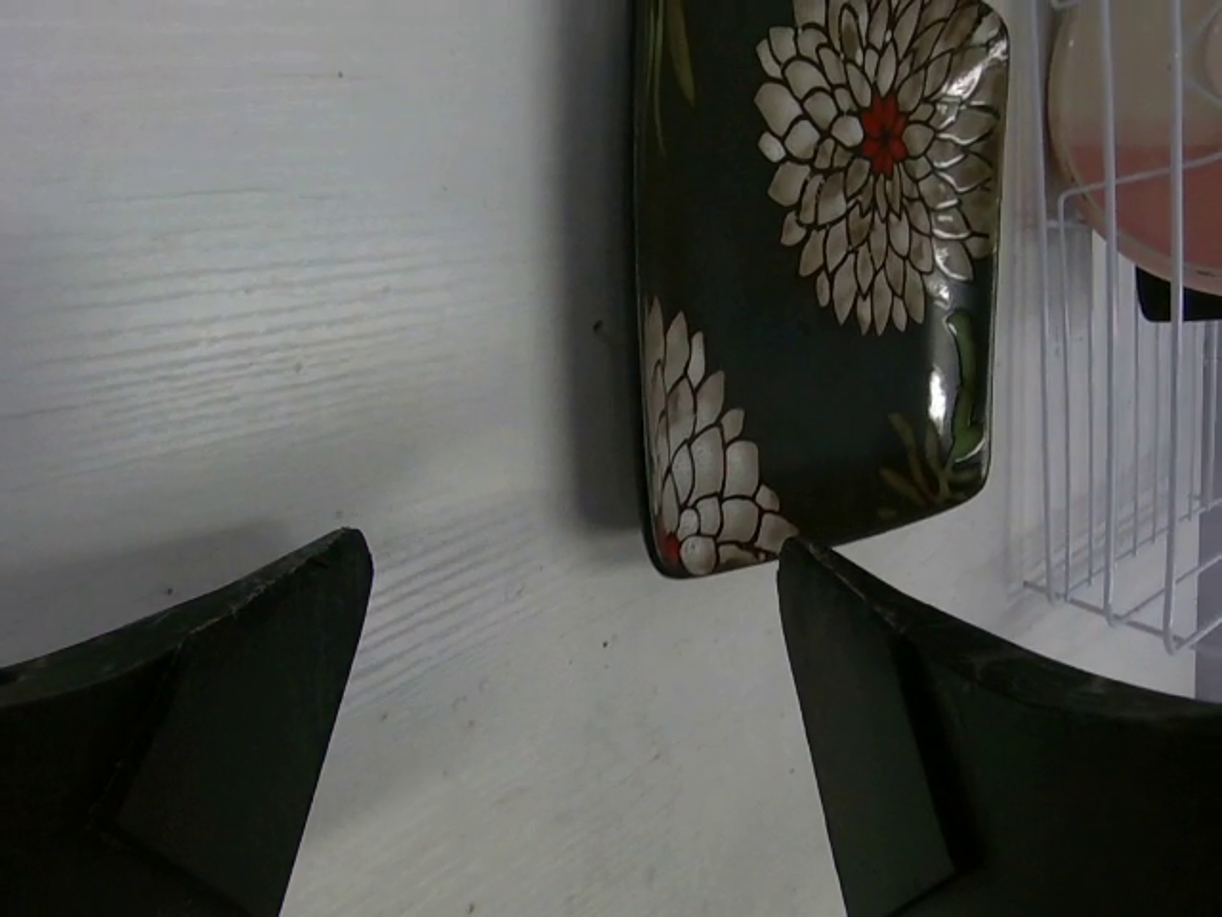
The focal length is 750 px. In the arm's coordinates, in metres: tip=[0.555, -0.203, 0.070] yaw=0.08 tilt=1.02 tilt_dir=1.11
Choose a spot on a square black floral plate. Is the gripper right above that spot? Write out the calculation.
Square black floral plate: at (816, 151)
Spot straight below the gripper: (444, 520)
Offset right in the picture: about 0.131 m
Offset up in the picture: about 0.115 m
Picture right, in the arm's axes = (cos(yaw), sin(yaw)) = (cos(0.08), sin(0.08)) = (0.997, 0.080)
Picture up, in the arm's axes = (-sin(yaw), cos(yaw)) = (-0.080, 0.997)
Move = offset right * picture right + offset up * picture up = 0.131 * (0.997, 0.080) + 0.115 * (-0.080, 0.997) = (0.121, 0.125) m
New position = tip + move = (0.555, -0.203) + (0.121, 0.125) = (0.676, -0.078) m
Length of the move = sqrt(0.121^2 + 0.125^2) = 0.174 m
Lined up (within 0.02 m)? 0.174 >= 0.02, so no
